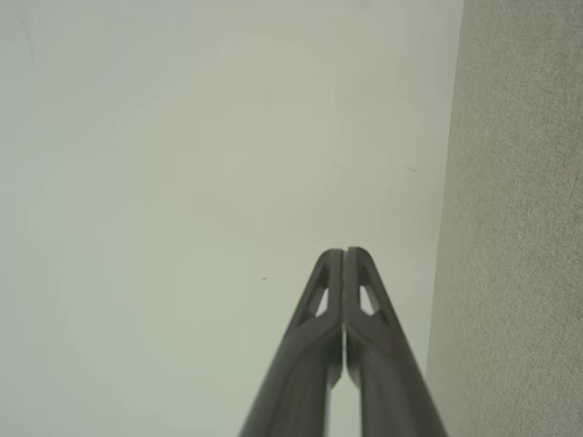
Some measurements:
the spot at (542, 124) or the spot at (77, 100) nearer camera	spot at (542, 124)
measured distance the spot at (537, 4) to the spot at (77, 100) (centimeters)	44.8
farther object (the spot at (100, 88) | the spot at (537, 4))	spot at (100, 88)
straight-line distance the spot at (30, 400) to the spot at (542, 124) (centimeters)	69.7
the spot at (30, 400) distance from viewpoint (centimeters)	61.1
